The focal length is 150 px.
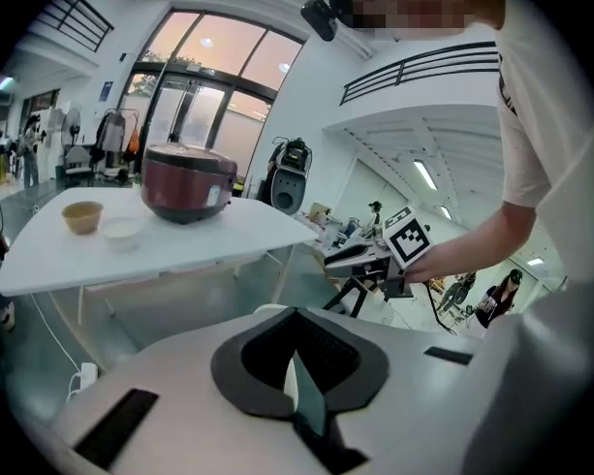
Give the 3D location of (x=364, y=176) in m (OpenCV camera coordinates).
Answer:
(1.916, -1.710, 3.774)

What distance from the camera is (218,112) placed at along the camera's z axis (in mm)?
2123

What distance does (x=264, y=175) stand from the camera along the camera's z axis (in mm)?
2809

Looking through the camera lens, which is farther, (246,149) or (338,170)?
(338,170)

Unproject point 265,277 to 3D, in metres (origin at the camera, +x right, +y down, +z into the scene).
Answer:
(-0.314, 0.410, 1.447)

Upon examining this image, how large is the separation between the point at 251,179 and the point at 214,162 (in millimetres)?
2699

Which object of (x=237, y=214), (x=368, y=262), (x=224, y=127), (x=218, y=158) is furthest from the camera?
(x=224, y=127)

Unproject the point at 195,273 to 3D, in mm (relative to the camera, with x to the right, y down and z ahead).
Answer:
(-483, 174, 607)

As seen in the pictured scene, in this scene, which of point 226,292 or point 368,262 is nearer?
point 368,262

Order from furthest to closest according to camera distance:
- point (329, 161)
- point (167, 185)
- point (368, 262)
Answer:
point (329, 161), point (167, 185), point (368, 262)

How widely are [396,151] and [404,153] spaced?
186 millimetres

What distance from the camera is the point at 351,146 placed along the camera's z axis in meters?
3.170

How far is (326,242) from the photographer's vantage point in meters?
3.328

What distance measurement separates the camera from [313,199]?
345.7 cm

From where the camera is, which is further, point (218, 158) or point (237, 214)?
point (237, 214)

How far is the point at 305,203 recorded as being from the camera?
11.226ft

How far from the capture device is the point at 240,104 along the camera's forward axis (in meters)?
2.207

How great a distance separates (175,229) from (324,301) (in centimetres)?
145.1

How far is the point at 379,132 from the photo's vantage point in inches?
90.18

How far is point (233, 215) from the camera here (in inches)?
24.27

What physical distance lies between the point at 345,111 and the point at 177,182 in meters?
3.146

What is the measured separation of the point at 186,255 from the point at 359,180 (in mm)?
4312

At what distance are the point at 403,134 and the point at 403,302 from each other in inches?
130.36
